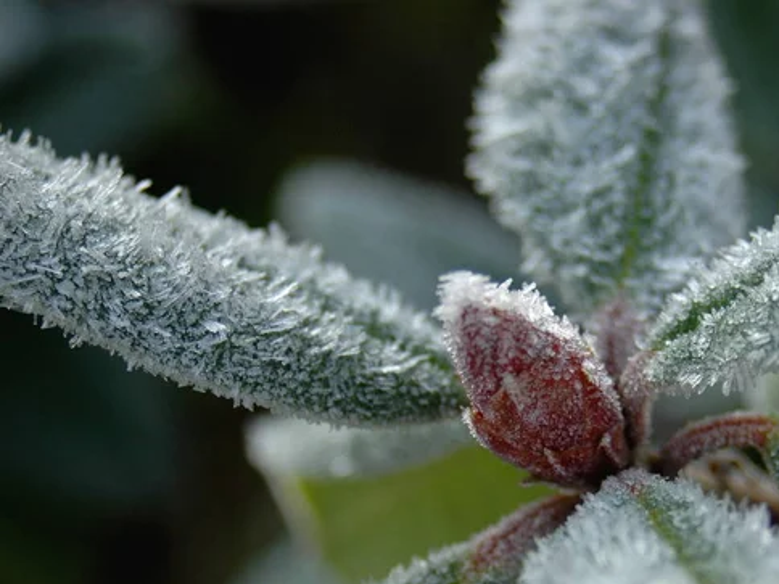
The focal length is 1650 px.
<question>The frost-covered bud scale length? (in cm)</question>
<answer>2.0</answer>
<question>Would you mind estimating how wide the frost-covered bud scale is? (in cm)</question>
<answer>1.1</answer>
